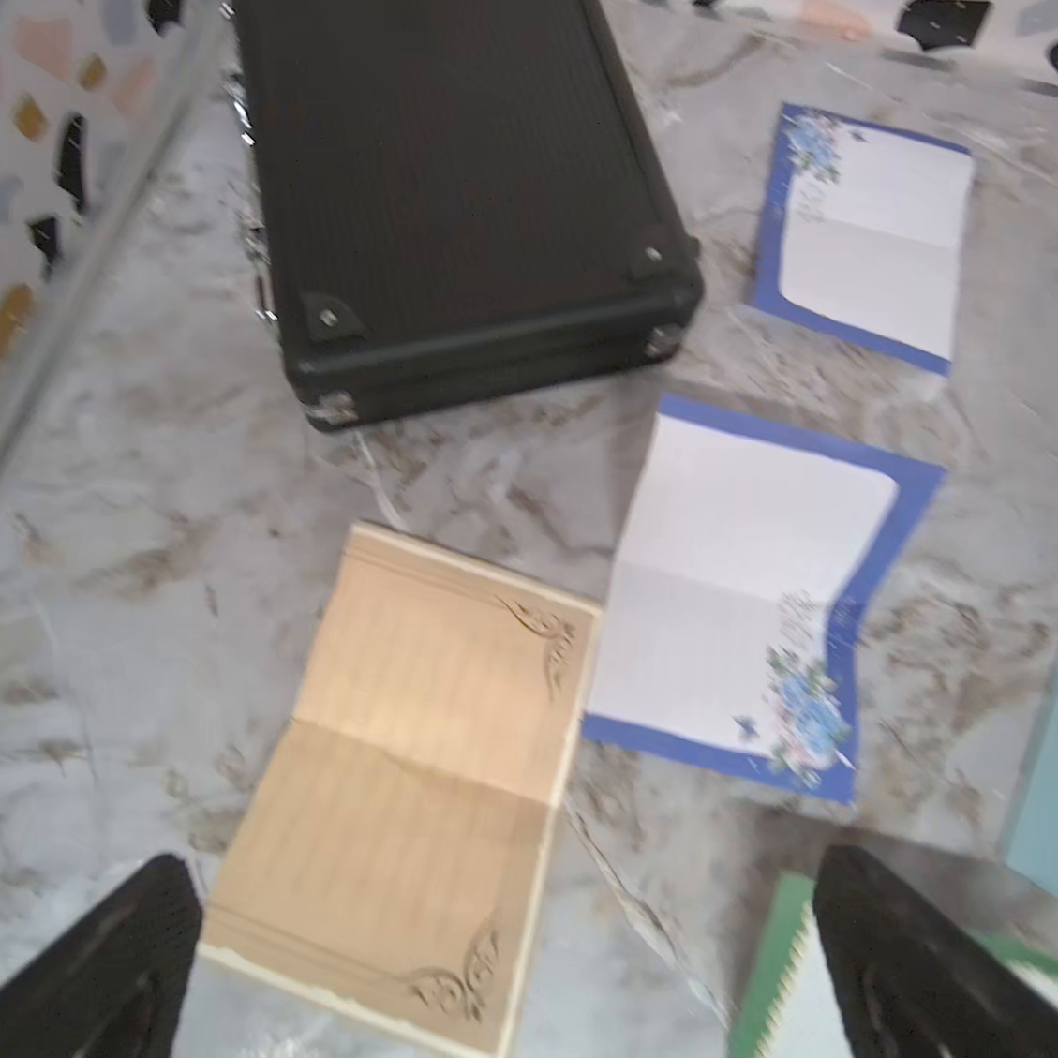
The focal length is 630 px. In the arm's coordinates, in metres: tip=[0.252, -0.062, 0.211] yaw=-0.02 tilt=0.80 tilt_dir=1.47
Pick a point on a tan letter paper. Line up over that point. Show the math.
Tan letter paper: pixel (428, 787)
Going straight down, the gripper lands at: (474, 797)
Offset right in the picture ~ -0.021 m
Offset up in the picture ~ 0.005 m
Picture right, in the arm's axes = (cos(yaw), sin(yaw)) = (cos(-0.02), sin(-0.02)) = (1.000, -0.020)
Picture up, in the arm's axes = (-sin(yaw), cos(yaw)) = (0.020, 1.000)
Move = offset right * picture right + offset up * picture up = -0.021 * (1.000, -0.020) + 0.005 * (0.020, 1.000) = (-0.021, 0.005) m
Target = tip + move = (0.252, -0.062) + (-0.021, 0.005) = (0.231, -0.057) m
Length of the move = sqrt((-0.021)**2 + 0.005**2) = 0.022 m
Already lined up (within 0.02 m)? 0.022 >= 0.02, so no
